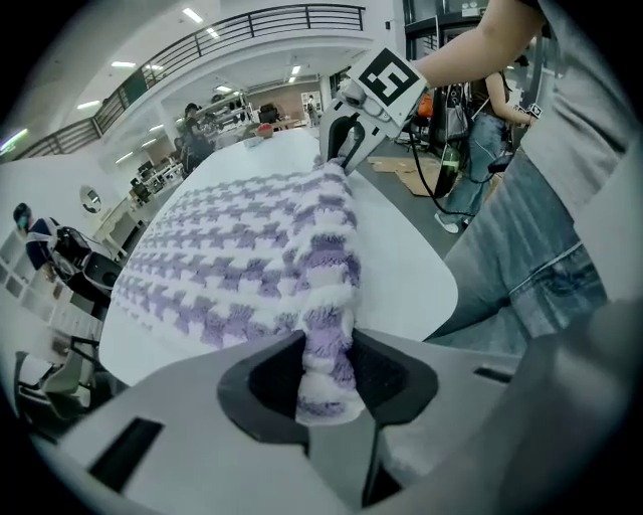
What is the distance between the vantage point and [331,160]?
231 millimetres
